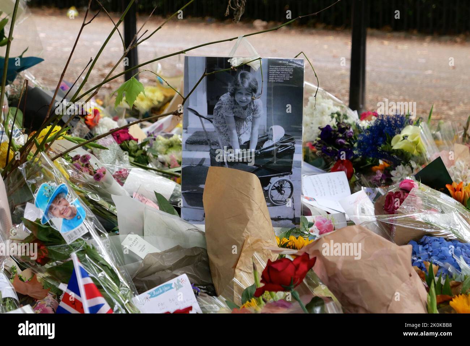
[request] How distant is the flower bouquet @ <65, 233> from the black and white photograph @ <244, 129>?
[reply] 17.6 inches
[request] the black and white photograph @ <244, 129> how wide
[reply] 8.9 inches
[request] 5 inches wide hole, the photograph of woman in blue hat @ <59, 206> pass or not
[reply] Yes
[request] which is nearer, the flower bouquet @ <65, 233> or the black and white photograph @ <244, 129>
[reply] The flower bouquet
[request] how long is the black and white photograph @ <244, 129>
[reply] 13.0 inches
